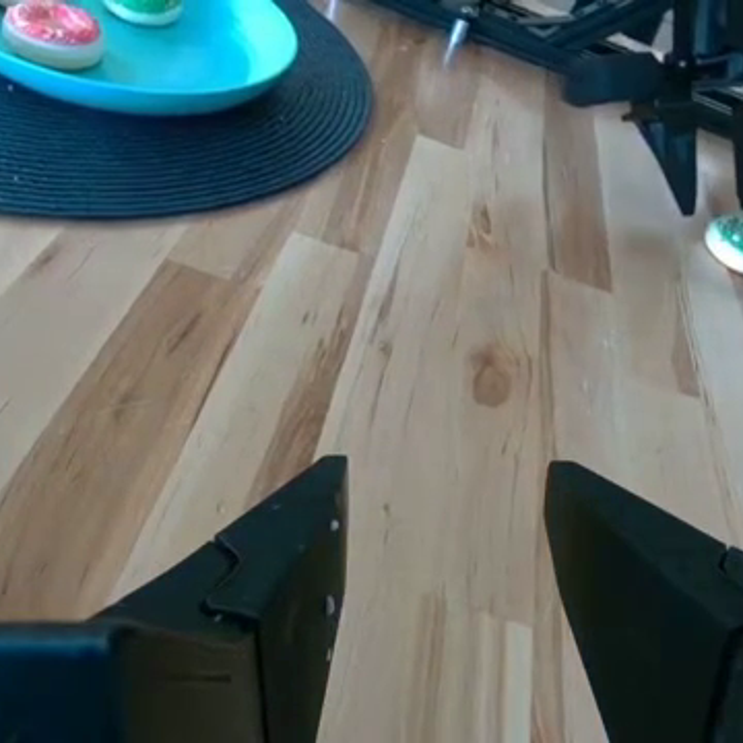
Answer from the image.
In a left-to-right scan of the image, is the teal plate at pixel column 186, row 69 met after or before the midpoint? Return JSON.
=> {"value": "before"}
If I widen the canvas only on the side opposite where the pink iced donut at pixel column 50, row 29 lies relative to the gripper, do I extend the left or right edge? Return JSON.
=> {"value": "right"}
